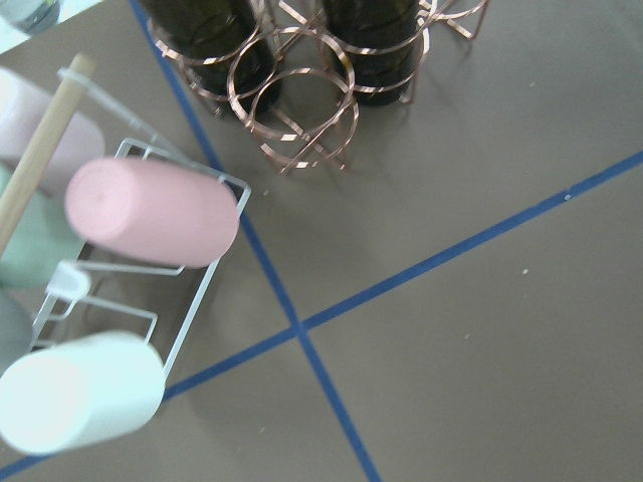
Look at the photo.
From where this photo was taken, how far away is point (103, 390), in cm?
Point (103, 390) lies at roughly 26.9 cm from the camera.
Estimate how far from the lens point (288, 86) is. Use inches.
Measured from the camera, point (288, 86) is 17.5 in away.
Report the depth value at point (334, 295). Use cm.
Point (334, 295) sits 41.2 cm from the camera.
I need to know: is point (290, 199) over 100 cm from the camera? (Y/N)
N.
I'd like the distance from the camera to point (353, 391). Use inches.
Point (353, 391) appears at a camera distance of 15.6 in.
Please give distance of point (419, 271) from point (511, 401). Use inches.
distance from point (419, 271) to point (511, 401) is roughly 5.1 in
